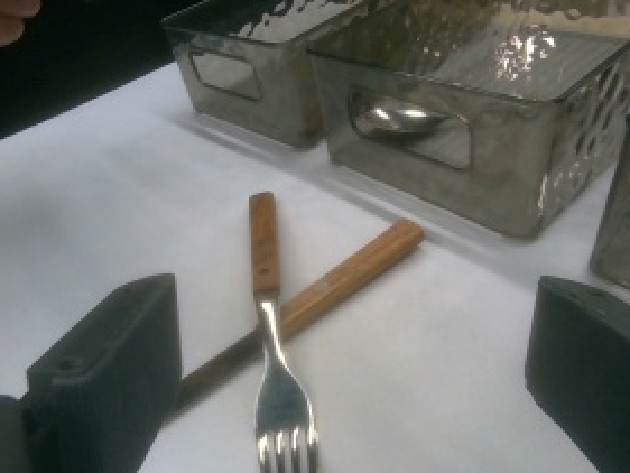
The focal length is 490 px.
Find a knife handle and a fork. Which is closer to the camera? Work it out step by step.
Knife handle: at (391, 247), depth ~ 24.5 cm
Fork: at (283, 424), depth ~ 19.6 cm
Compare the depths: 19.6 < 24.5
Closer: fork
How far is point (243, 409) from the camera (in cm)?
20.7
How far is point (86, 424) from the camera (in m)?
0.064
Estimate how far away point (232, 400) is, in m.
0.211
